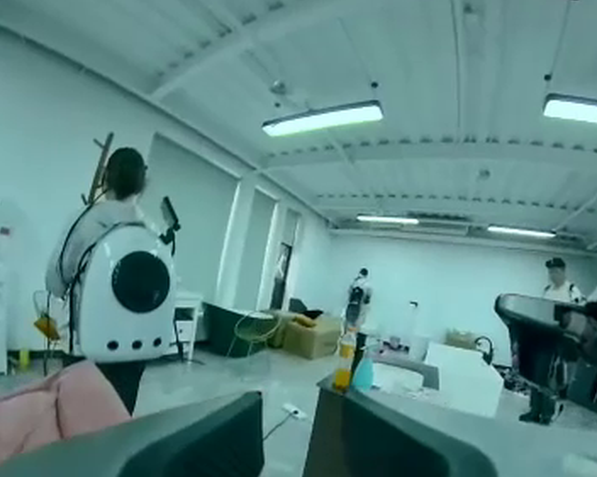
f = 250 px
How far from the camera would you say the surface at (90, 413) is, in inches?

15 inches

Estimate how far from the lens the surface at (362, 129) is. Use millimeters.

2772 millimeters

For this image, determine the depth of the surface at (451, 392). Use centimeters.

186 centimeters

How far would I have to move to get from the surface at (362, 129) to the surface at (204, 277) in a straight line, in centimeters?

277 centimeters

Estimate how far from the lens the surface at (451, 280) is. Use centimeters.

472 centimeters

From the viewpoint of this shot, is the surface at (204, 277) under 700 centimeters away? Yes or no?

yes

